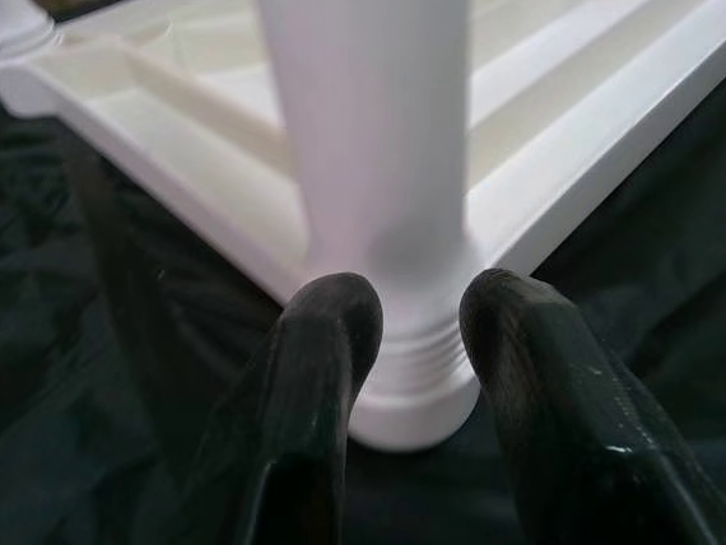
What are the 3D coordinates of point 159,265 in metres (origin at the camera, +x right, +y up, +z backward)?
(-0.089, 0.003, -0.228)

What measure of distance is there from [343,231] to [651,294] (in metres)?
0.130

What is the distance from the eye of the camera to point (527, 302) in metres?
0.077

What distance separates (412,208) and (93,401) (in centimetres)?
13.6

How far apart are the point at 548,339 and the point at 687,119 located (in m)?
0.218

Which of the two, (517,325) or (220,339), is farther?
(220,339)

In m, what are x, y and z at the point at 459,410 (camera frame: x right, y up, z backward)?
(0.024, -0.035, -0.131)

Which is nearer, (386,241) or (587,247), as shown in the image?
(386,241)

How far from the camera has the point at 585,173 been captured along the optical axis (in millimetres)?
192

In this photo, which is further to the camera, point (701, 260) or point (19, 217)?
point (19, 217)

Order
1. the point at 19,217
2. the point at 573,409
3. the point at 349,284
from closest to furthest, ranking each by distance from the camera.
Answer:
the point at 573,409
the point at 349,284
the point at 19,217

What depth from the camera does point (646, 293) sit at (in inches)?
7.34

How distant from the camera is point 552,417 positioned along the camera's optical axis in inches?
2.42

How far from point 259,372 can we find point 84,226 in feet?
0.743

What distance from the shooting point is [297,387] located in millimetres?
63

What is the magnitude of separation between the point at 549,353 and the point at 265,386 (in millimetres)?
36

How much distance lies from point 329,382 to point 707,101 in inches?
9.97

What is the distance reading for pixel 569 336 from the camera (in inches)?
2.66

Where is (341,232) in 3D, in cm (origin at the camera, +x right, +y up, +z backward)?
(-0.5, 0.9, -11.9)

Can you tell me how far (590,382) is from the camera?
0.061m

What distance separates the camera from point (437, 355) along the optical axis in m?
0.122

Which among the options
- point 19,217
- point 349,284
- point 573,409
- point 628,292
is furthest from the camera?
point 19,217

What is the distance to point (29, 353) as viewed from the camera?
0.202 meters
